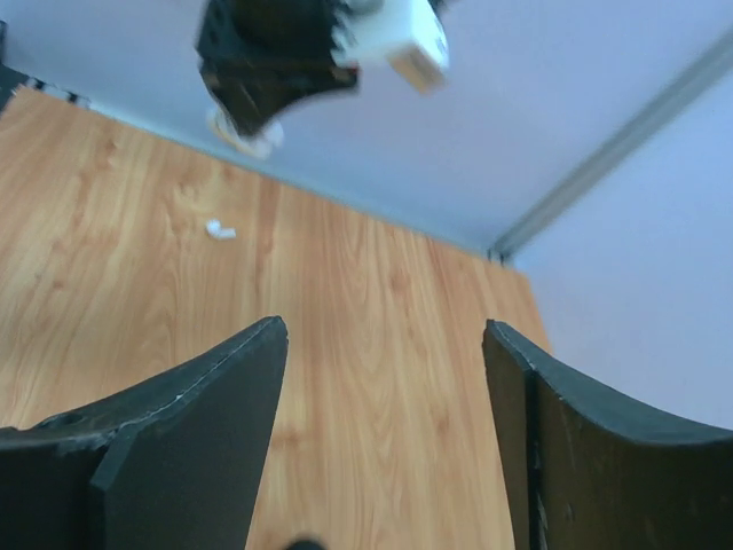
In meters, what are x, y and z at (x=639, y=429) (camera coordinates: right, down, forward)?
(0.036, 0.020, 0.062)

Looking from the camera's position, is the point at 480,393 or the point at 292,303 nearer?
the point at 292,303

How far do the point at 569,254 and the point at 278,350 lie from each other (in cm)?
69.4

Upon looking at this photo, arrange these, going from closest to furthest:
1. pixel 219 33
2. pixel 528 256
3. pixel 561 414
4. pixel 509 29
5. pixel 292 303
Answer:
pixel 561 414 < pixel 219 33 < pixel 292 303 < pixel 509 29 < pixel 528 256

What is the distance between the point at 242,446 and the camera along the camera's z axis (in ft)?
0.357

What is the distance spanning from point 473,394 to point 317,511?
249 millimetres

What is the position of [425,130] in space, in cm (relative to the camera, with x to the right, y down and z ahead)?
(8.1, -19.6, 66.0)

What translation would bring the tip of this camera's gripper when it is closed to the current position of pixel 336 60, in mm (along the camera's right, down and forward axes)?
(-24, -145, 144)

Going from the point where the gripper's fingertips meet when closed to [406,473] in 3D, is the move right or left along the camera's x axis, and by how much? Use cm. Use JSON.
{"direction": "right", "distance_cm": 3.3}

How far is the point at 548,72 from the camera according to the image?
601 millimetres

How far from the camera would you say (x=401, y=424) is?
19.77 inches

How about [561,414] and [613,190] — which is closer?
[561,414]

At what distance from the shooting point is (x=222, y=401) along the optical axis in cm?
9.8

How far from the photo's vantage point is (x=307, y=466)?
42.5cm

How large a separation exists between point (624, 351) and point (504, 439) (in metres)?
0.586

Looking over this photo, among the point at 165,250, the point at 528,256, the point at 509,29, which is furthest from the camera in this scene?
the point at 528,256

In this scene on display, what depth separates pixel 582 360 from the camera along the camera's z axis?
674 mm

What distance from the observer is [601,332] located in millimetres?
658

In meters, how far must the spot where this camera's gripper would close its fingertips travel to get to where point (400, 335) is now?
0.434

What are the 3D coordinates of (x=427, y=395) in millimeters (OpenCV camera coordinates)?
(69, 135, 545)

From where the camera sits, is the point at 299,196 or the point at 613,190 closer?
the point at 299,196

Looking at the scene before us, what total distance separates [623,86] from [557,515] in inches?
27.05

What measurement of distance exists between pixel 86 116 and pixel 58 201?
12.1 cm

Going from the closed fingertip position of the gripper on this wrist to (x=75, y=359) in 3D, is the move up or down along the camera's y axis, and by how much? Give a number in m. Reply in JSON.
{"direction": "down", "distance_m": 0.045}

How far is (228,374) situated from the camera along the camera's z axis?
4.02 inches

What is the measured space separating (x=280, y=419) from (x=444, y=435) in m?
0.188

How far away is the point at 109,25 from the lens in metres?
0.537
